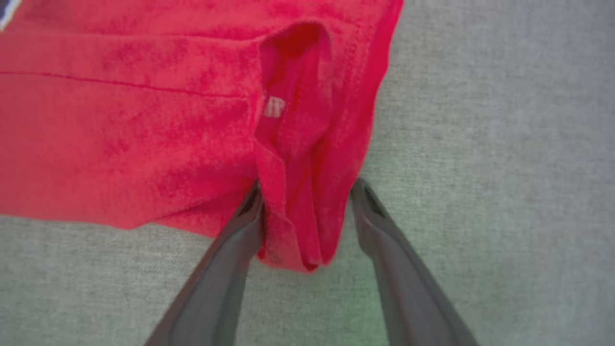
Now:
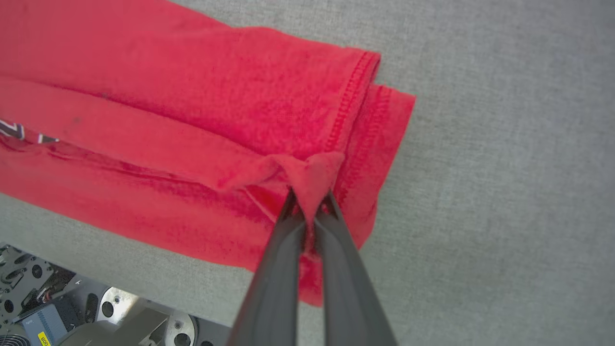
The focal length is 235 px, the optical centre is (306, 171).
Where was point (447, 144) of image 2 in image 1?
[486, 321]
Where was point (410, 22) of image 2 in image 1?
[428, 182]
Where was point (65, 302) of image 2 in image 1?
out of view
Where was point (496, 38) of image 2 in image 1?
[530, 185]
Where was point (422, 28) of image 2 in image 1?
[444, 187]
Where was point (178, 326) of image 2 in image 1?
out of view
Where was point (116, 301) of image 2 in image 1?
out of view
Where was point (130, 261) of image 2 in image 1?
out of view
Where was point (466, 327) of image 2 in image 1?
out of view
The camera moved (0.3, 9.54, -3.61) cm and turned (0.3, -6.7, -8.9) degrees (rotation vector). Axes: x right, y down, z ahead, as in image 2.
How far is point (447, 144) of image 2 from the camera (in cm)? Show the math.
Same point in image 1: (486, 321)
Lens distortion: too large to triangulate
Depth by eye ~ 12.7 cm
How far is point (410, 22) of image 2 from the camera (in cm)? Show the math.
Same point in image 1: (428, 182)
Lens distortion: small
Corrected for the turn = (428, 182) rotated by (-0.3, 6.7, 8.9) degrees = (462, 206)
Parallax in y = 206 - 22 = 184 px
Pixels from centre = 206 - 171 = 35 px
Depth = (focal length * move down - pixels from centre * move ahead) / parallax = (235 * 9.54 - 35 * (-3.61)) / 184 = (2241.9 - (-126.35)) / 184 = 2368.25 / 184 = 12.9 cm
